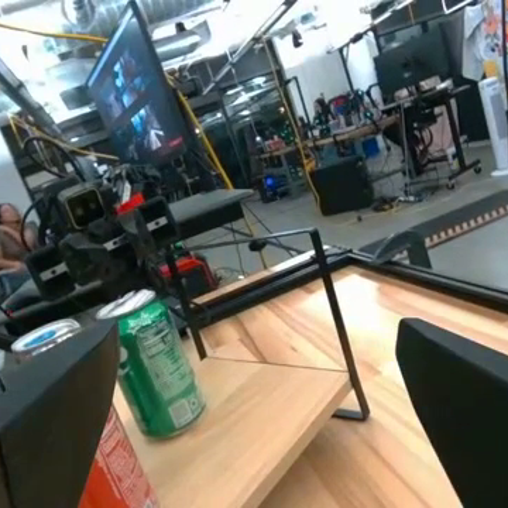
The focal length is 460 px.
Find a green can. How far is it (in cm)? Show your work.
Location: (157, 378)
Opposite edges: (124, 297), (177, 432)
Apparent span = sqrt((177 - 124)^2 + (432 - 297)^2) = 145 px
Real span: about 12.6 cm
Depth = focal length * real span / apparent span = 460 * 12.6 / 145 = 40.0 cm
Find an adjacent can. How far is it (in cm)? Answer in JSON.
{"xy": [119, 477], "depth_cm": 28.0}
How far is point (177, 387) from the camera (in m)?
0.392
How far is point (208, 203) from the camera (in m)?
1.258
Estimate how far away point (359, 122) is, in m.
4.912
